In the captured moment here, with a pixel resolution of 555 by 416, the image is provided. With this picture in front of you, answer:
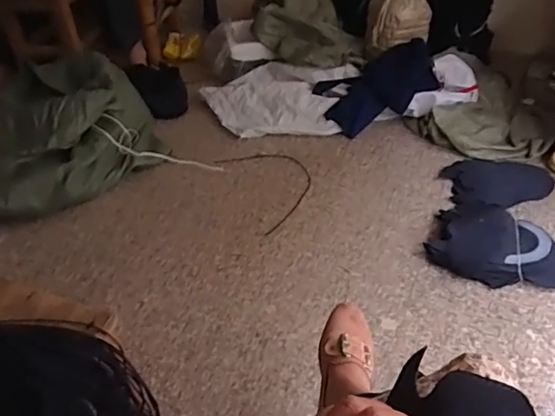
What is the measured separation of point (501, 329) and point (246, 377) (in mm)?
517

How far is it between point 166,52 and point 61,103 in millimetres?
727

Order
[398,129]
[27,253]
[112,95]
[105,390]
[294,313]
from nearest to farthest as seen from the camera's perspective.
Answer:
1. [105,390]
2. [294,313]
3. [27,253]
4. [112,95]
5. [398,129]

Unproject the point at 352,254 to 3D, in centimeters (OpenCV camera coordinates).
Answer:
(17.8, 10.9, 121.6)

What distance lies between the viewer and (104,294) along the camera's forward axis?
1.134m

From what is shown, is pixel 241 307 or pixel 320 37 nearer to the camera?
pixel 241 307

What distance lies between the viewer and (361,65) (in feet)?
5.727

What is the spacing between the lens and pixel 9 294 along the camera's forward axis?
61.9cm

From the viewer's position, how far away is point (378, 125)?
1.617 m

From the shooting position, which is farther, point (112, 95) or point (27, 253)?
point (112, 95)

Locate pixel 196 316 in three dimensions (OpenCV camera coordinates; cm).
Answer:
(-16.9, 22.8, 109.2)

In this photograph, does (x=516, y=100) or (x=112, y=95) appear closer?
(x=112, y=95)

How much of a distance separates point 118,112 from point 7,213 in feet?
1.273

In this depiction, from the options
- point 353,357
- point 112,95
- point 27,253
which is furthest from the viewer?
point 112,95

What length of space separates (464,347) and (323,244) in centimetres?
39.6

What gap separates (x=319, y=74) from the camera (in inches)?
67.00

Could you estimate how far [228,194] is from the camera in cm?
140.4

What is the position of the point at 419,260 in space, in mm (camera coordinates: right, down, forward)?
(326, 121, 1186)

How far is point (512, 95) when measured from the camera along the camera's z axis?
1661mm

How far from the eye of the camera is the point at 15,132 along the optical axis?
1.295 m

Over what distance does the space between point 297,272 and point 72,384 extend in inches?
27.63

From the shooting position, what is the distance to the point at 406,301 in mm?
1099

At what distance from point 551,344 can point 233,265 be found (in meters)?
0.680
